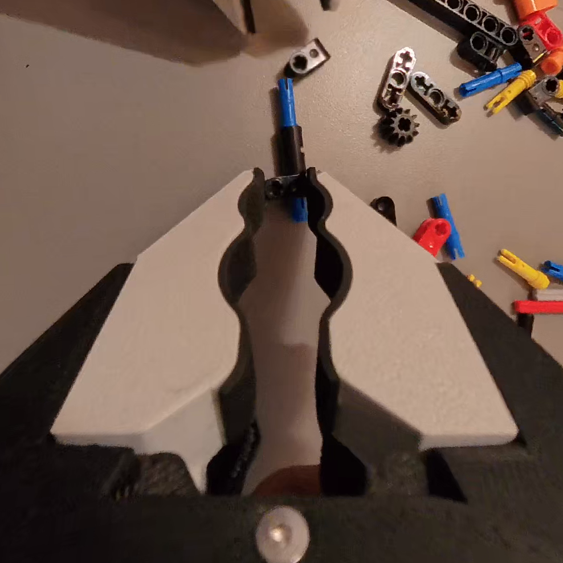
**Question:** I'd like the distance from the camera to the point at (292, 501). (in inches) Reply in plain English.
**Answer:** The camera's distance to the point at (292, 501) comes out to 2.2 inches.

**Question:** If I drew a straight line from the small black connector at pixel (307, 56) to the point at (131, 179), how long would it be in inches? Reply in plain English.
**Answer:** The segment joining the small black connector at pixel (307, 56) and the point at (131, 179) has a length of 2.8 inches.

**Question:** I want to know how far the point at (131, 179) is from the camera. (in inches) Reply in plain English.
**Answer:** The range from the camera to the point at (131, 179) is 5.7 inches.

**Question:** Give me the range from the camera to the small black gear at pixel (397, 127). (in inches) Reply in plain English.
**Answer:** The camera depth at the small black gear at pixel (397, 127) is 5.9 inches.

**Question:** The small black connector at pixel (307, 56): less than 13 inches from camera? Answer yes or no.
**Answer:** Yes.

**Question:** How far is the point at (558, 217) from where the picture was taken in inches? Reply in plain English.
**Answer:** In camera coordinates, the point at (558, 217) has a depth of 6.9 inches.

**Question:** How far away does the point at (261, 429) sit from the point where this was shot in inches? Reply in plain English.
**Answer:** The point at (261, 429) lies at roughly 6.5 inches from the camera.

